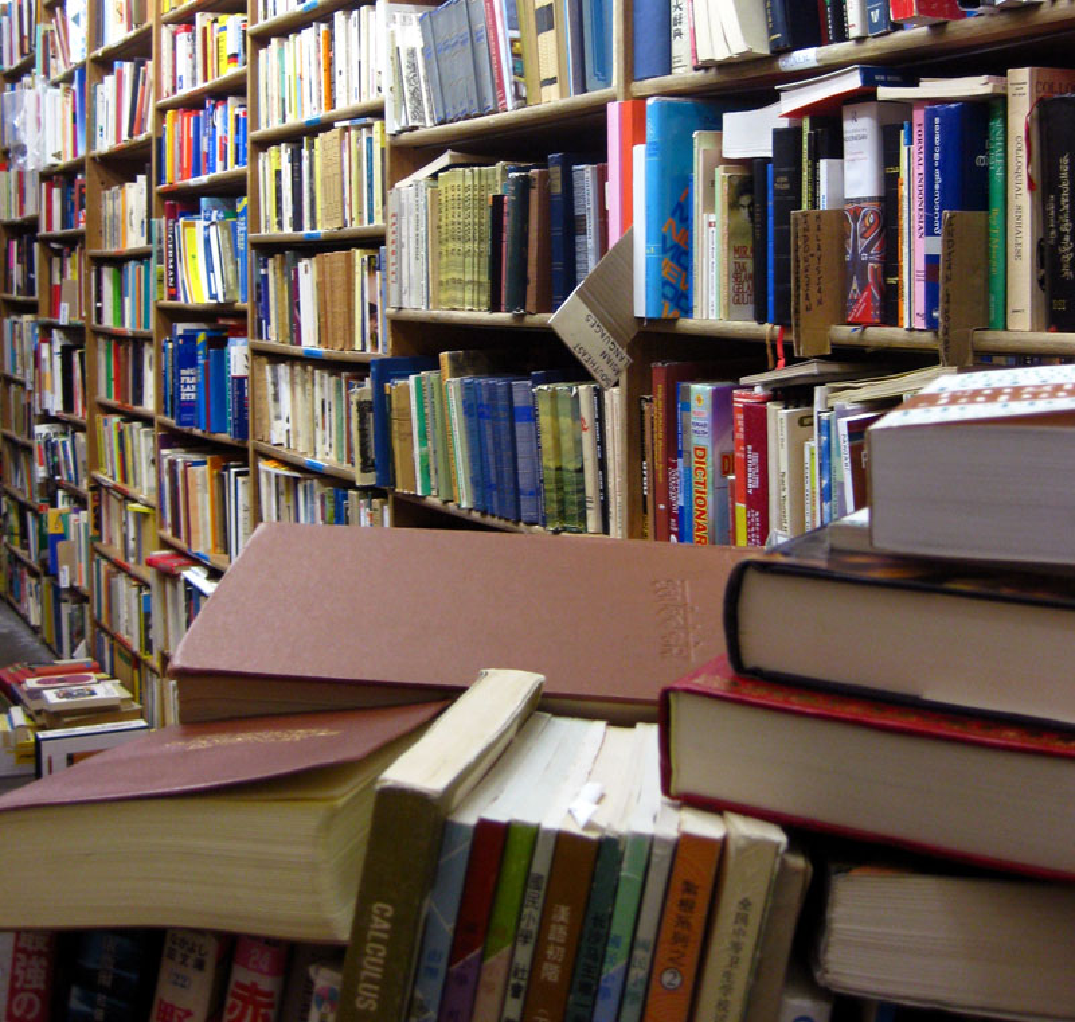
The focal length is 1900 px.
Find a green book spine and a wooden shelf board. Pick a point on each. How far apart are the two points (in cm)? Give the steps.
Green book spine: pixel (999, 211), depth ~ 181.6 cm
Wooden shelf board: pixel (507, 119), depth ~ 256.3 cm
Offset across the image ~ 54.0 cm
Depth offset = 256.3 - 181.6 = 74.7 cm
Total distance = sqrt(offset across the image**2 + depth offset**2) = sqrt(54.0**2 + 74.7**2) = 92.2 cm
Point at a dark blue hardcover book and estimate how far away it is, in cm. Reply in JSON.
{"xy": [953, 180], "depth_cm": 183.5}
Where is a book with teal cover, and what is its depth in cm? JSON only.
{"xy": [672, 201], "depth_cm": 219.7}
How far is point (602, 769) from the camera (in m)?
1.319
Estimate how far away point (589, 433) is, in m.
2.435
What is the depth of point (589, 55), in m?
2.396
